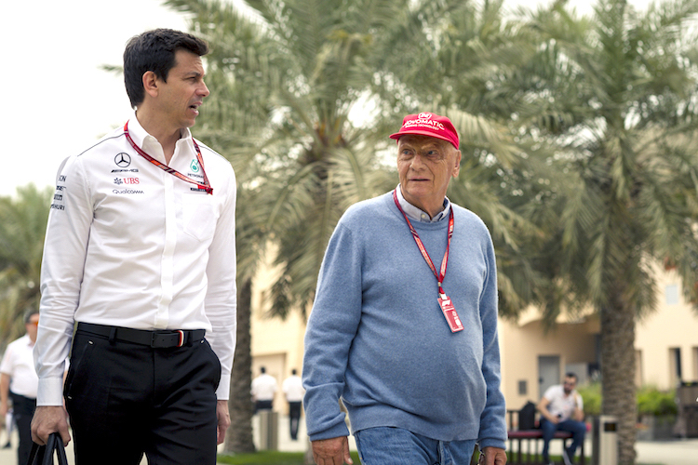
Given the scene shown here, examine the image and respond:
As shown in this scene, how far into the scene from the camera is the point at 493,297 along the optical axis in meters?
3.40

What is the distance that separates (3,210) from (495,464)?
24826mm

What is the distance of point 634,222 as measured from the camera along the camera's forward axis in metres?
13.3

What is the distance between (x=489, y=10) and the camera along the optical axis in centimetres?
1216

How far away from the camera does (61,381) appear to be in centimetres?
274

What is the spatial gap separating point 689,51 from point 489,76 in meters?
3.04

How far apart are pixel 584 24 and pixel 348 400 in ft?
39.9

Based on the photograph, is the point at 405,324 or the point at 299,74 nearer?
the point at 405,324

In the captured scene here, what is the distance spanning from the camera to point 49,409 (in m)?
2.66

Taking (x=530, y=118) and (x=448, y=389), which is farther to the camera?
(x=530, y=118)

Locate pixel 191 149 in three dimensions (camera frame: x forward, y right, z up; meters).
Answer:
(3.03, -0.58, 0.31)

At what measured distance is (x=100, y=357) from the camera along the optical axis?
268 centimetres

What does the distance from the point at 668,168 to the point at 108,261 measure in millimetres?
11807

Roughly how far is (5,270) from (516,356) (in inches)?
785

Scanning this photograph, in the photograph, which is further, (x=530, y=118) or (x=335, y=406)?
(x=530, y=118)

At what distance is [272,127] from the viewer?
472 inches

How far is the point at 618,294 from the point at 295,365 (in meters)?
30.7

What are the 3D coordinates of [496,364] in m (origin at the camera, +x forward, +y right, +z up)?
(3.34, 0.60, -0.54)

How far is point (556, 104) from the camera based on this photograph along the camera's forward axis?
1255 cm

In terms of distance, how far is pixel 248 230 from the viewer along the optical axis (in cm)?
1090

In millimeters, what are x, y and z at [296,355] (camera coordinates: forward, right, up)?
(43000, -2766, -6487)

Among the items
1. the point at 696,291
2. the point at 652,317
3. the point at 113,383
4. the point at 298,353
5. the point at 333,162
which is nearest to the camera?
the point at 113,383

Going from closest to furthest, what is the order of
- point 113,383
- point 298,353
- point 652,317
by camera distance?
point 113,383 < point 652,317 < point 298,353
